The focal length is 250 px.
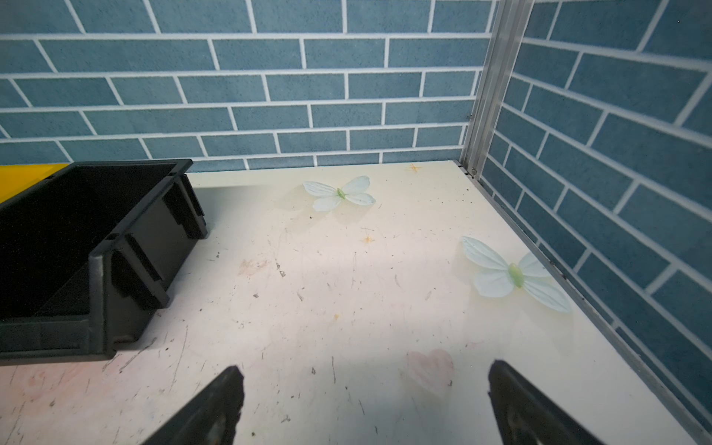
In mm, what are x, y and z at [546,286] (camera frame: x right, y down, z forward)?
(188, 51, 256)

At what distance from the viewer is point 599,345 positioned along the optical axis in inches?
8.29

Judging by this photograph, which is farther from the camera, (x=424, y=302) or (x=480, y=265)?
(x=480, y=265)

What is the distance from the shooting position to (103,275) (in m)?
0.170

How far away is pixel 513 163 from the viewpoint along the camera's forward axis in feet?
1.337

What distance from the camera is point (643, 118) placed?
9.18 inches

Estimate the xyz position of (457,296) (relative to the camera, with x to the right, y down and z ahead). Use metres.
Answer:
(0.092, 0.058, 0.245)

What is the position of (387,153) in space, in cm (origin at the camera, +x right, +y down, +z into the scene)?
(5.0, -14.5, 48.8)

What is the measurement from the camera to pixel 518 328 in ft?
0.724

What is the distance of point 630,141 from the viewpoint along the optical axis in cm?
24.4

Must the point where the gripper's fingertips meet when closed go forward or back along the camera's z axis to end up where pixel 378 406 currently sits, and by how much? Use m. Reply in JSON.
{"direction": "forward", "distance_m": 0.081}

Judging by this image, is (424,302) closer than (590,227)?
Yes

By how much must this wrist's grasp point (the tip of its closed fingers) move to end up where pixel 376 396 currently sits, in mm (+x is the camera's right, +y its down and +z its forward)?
(11, 60, 86)

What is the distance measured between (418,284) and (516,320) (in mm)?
90

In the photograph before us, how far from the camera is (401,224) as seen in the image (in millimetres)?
327

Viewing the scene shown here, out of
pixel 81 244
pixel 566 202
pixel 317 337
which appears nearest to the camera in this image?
pixel 317 337

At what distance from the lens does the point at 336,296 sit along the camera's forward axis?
0.798 ft

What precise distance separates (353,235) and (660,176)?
0.970 ft

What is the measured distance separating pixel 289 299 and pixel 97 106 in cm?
43.8

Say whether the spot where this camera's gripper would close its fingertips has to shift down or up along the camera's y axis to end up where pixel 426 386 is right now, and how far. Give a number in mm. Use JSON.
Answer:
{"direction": "down", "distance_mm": 55}

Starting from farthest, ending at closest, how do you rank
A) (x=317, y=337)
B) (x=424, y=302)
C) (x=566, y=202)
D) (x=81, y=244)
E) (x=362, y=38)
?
1. (x=362, y=38)
2. (x=566, y=202)
3. (x=81, y=244)
4. (x=424, y=302)
5. (x=317, y=337)

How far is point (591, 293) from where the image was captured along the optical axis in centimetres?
29.5

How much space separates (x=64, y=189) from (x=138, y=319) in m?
0.164

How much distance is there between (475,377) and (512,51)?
0.434m

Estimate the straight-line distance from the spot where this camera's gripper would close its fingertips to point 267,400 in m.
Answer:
0.122

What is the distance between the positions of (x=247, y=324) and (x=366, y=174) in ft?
0.943

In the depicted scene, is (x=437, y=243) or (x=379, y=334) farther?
(x=437, y=243)
